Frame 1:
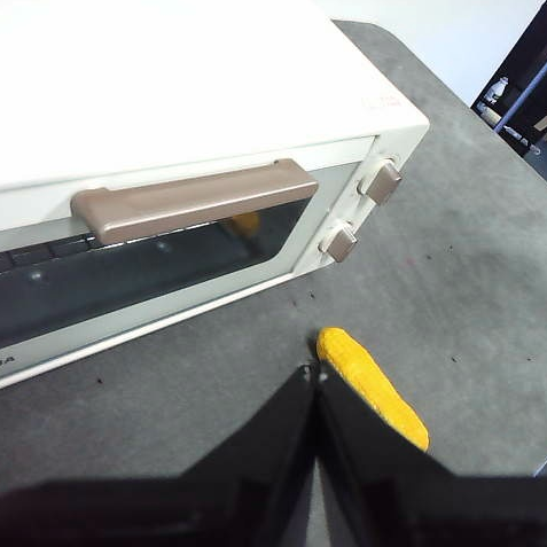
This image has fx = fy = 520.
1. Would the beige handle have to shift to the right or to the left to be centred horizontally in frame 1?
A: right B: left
A: right
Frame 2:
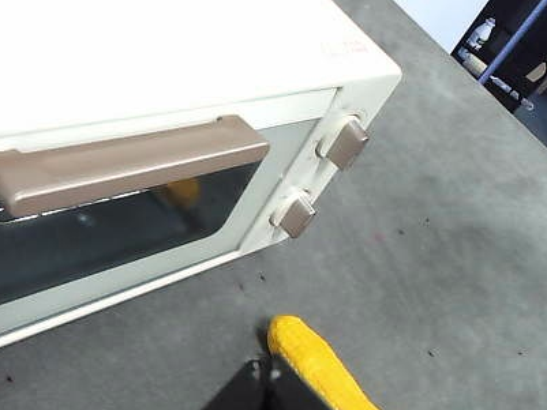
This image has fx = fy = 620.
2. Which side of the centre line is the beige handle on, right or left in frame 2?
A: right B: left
B: left
